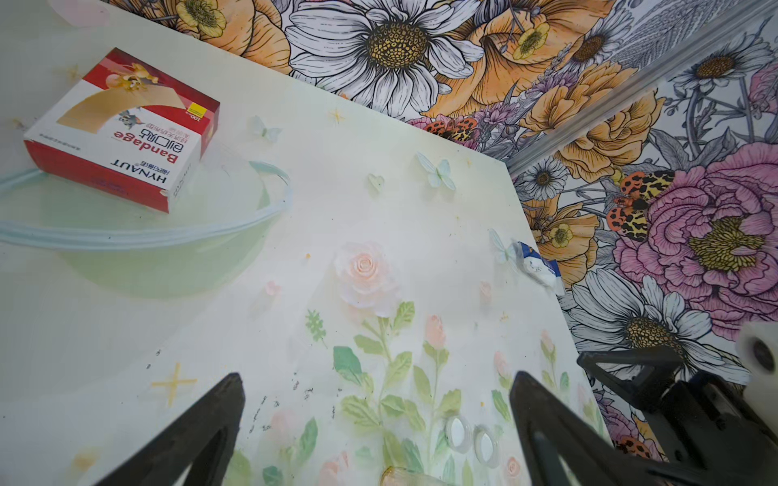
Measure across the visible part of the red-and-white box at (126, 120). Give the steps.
True size ≈ 13.6 cm
Opposite edges: (91, 187), (154, 68)
Size in pixels = √((154 - 91)² + (187 - 68)²) = 135 px
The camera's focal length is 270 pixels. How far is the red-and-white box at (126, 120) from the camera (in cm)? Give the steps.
Depth = focal length × true size / size in pixels = 270 × 13.6 / 135 = 27.2 cm
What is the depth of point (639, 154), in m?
0.646
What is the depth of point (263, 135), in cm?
39.9
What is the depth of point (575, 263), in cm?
74.1
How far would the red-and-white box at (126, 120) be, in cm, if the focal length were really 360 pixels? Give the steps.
Depth = focal length × true size / size in pixels = 360 × 13.6 / 135 = 36.3 cm
